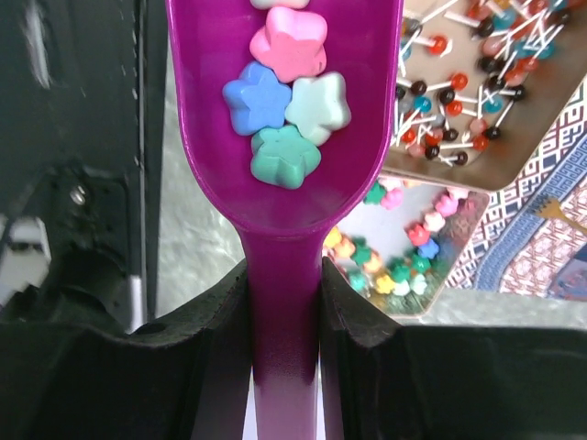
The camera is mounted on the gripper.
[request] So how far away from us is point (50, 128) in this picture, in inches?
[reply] 11.1
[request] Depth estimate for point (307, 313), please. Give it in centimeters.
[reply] 11.2
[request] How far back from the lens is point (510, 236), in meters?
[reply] 0.433
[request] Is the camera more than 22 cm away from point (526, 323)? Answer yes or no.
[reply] yes
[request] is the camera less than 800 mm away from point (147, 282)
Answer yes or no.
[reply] yes
